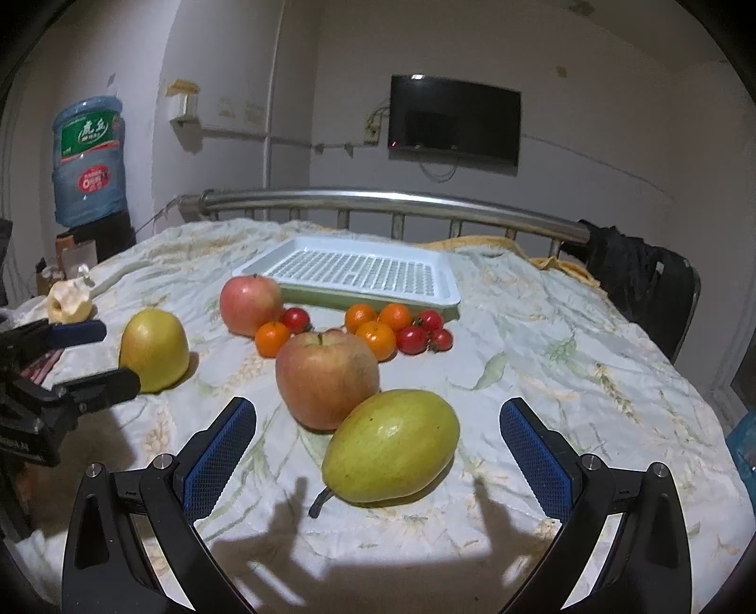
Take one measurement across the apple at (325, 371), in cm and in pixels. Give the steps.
True size ≈ 7.0 cm
Edges: (287, 405), (362, 340)
Size in the image = sqrt((362 - 287)^2 + (405 - 340)^2) = 99 px
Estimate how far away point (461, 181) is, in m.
1.54
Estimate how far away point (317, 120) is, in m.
1.49
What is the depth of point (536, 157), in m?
1.36
